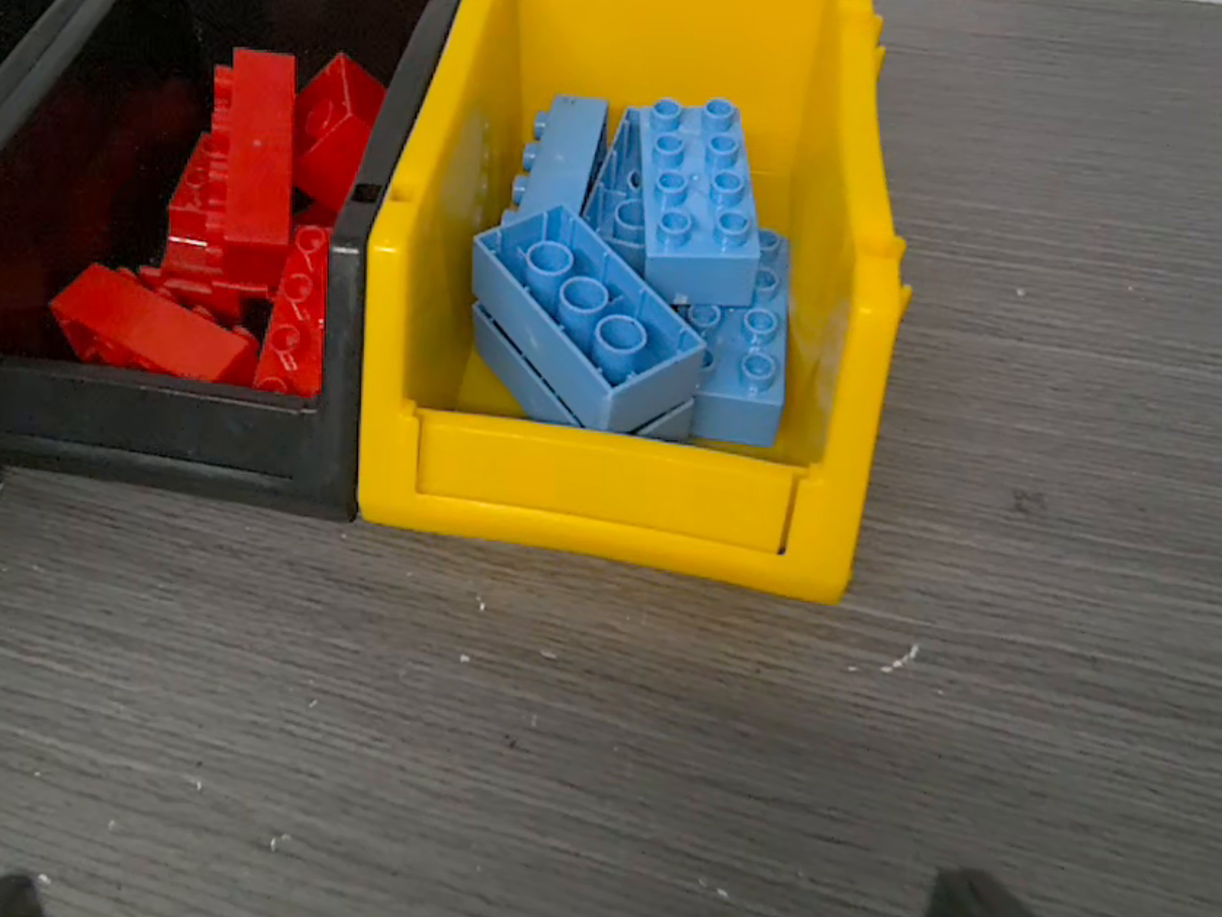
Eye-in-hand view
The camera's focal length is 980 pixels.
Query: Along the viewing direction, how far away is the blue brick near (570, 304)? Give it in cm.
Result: Around 25.9 centimeters
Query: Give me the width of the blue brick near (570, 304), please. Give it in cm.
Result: Around 3.9 centimeters
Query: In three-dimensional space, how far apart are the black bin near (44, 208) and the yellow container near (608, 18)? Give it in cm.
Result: Around 18.2 centimeters
